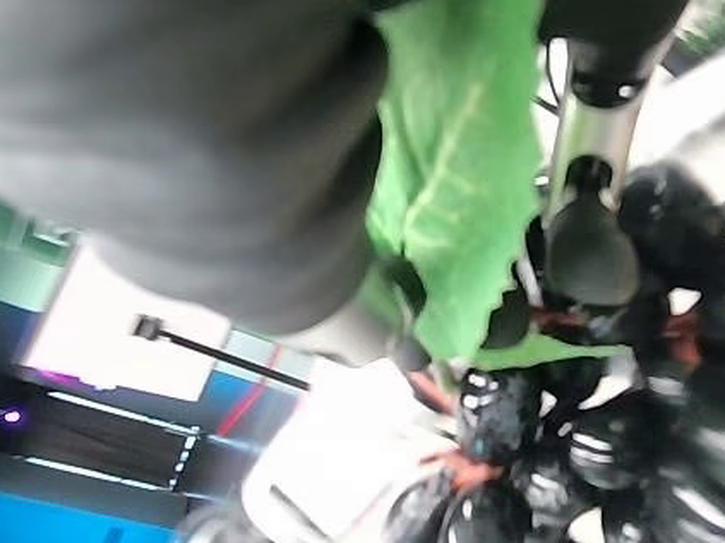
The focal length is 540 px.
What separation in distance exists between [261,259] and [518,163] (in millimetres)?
41

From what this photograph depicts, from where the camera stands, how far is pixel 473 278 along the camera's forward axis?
9.5cm

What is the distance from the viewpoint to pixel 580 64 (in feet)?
0.29

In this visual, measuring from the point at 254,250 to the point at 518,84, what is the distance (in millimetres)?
42

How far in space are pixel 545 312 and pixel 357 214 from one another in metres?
0.07

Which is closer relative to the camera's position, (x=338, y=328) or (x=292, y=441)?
(x=338, y=328)

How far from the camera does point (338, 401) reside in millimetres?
255

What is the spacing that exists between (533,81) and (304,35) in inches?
1.41

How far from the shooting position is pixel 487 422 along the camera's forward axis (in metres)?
0.14

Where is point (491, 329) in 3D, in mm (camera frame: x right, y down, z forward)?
(27, 12, 111)

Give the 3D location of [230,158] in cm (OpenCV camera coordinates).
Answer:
(-1.1, -1.0, 5.1)

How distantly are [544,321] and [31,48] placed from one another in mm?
108

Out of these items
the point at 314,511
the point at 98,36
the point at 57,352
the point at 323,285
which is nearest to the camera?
the point at 98,36

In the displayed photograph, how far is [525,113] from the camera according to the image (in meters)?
0.07

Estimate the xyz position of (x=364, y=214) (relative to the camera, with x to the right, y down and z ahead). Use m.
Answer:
(0.000, -0.007, 0.068)

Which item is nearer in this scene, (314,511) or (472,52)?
(472,52)

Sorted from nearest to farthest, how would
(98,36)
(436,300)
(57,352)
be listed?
(98,36), (436,300), (57,352)

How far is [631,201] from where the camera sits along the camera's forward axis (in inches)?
4.67

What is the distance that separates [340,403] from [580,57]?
0.20m

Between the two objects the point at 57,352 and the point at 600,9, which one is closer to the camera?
the point at 600,9

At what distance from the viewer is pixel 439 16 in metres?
0.07

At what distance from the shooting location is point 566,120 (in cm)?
9.9

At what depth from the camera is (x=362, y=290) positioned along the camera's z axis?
0.08 metres
